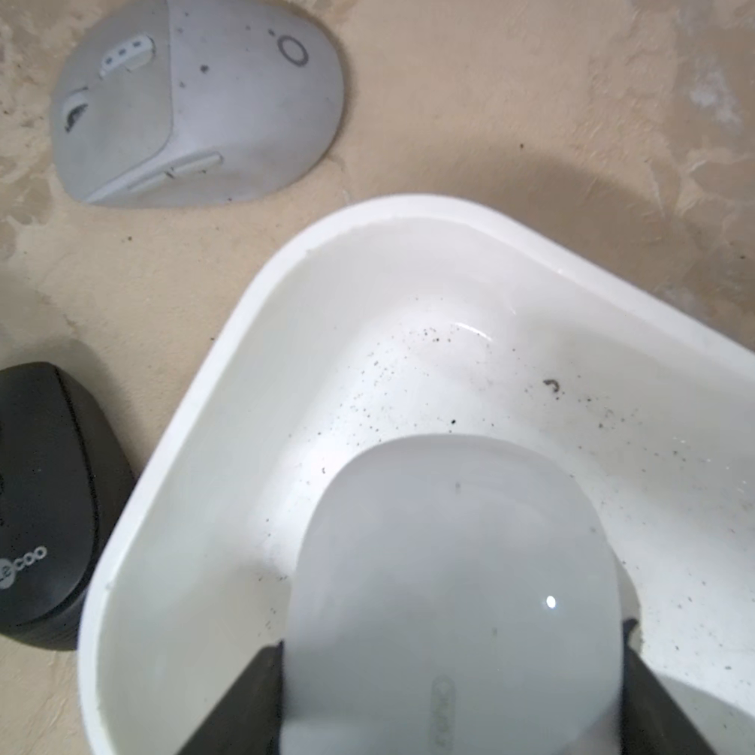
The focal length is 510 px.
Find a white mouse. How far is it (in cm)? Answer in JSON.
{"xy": [197, 104], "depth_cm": 16.4}
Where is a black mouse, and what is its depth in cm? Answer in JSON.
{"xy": [37, 466], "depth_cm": 17.3}
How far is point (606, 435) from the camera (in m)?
0.183
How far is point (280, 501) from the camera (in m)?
0.190
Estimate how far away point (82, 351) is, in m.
0.202
